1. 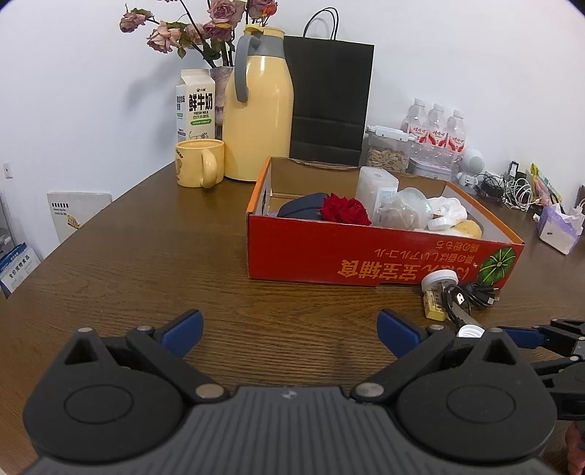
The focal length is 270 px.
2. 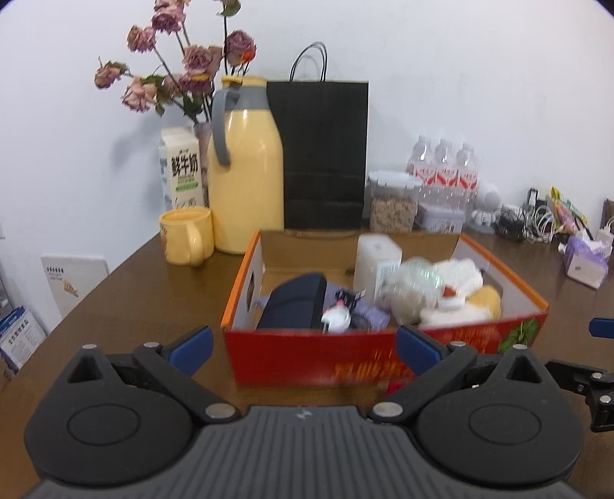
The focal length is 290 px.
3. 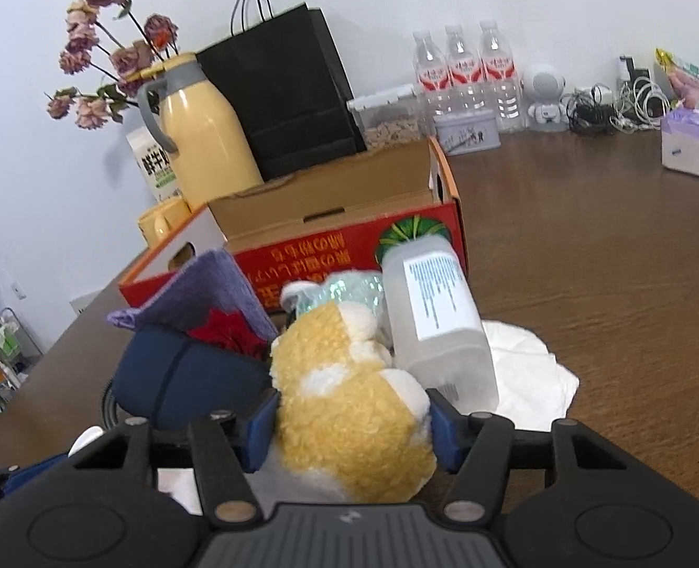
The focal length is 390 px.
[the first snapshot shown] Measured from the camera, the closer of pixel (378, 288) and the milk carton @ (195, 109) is pixel (378, 288).
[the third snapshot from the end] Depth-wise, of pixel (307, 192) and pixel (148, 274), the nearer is pixel (148, 274).
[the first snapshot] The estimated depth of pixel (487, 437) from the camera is 3.4 centimeters.
